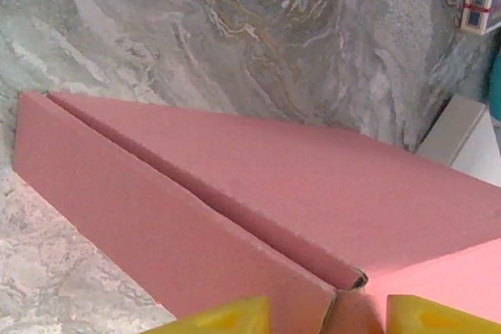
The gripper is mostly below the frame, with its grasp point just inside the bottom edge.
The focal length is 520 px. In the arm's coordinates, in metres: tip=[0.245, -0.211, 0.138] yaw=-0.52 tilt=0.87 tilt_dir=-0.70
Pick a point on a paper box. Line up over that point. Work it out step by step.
Paper box: pixel (324, 193)
Going straight down, the gripper lands at: (302, 306)
Gap right in the picture ~ 0.040 m
Gap up in the picture ~ -0.014 m, after correcting for the viewing angle (in raw pixels, the point is above the landing spot)
Picture right, in the arm's axes = (cos(yaw), sin(yaw)) = (cos(-0.52), sin(-0.52)) = (0.868, -0.497)
Picture up, in the arm's axes = (-sin(yaw), cos(yaw)) = (0.497, 0.868)
Move = gap right * picture right + gap up * picture up = 0.040 * (0.868, -0.497) + (-0.014) * (0.497, 0.868) = (0.028, -0.032) m
Target = tip + move = (0.245, -0.211) + (0.028, -0.032) = (0.273, -0.243) m
Length of the move = sqrt(0.028**2 + (-0.032)**2) = 0.043 m
Lined up already (within 0.02 m)? 0.043 >= 0.02, so no
